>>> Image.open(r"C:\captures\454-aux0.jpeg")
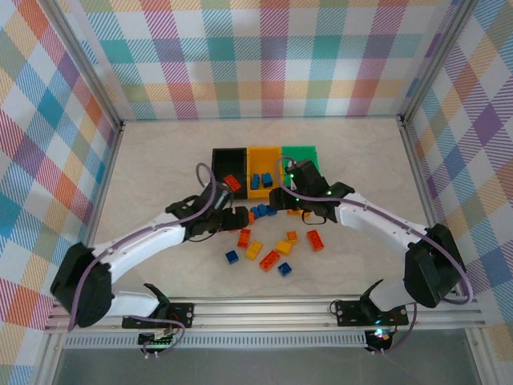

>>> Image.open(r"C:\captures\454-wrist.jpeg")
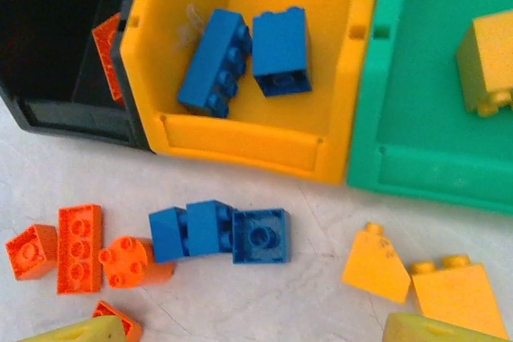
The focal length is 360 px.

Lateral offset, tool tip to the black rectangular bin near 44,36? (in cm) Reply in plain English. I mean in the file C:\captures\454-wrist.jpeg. Estimate: 15.3cm left.
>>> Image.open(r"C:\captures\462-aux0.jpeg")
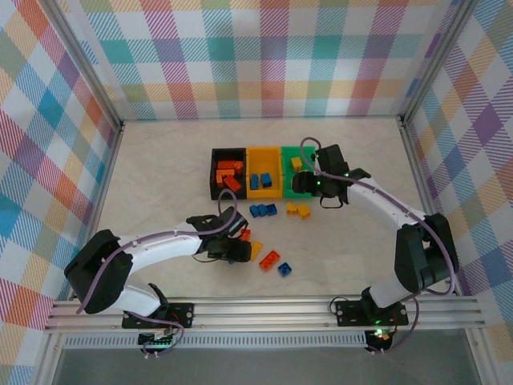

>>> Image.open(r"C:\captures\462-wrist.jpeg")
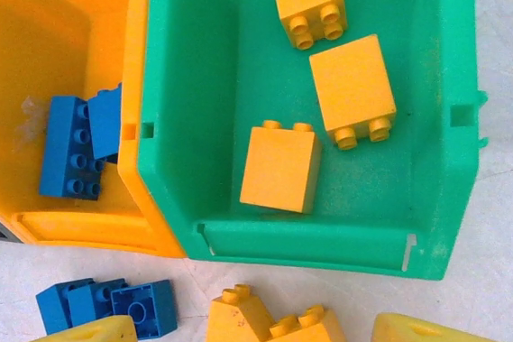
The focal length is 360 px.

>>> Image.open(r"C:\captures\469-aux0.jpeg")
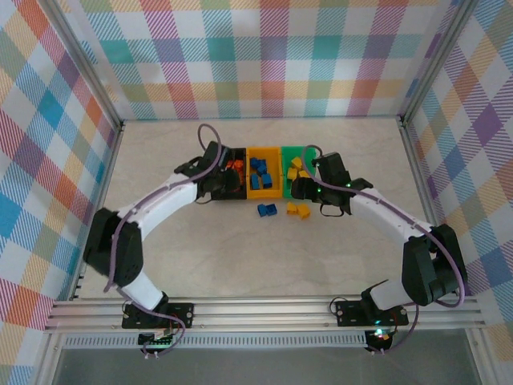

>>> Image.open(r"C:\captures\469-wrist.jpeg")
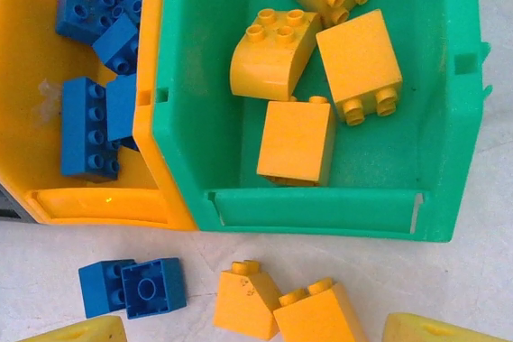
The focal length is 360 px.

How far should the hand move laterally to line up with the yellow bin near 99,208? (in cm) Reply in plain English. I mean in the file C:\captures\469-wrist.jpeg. Roughly 8.8cm left for the yellow bin near 99,208.
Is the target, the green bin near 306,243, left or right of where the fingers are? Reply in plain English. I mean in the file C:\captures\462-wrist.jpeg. right
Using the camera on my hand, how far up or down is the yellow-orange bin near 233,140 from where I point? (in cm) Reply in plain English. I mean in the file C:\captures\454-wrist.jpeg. That's 1.5cm up, gripper frame.
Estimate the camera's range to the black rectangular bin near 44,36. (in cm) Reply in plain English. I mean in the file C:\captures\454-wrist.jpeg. Estimated at 26.0cm.
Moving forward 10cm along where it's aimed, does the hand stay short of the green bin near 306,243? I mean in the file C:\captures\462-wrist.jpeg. nope
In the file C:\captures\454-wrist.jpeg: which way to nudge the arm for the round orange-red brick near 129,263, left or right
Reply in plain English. Pretty sure it's left.
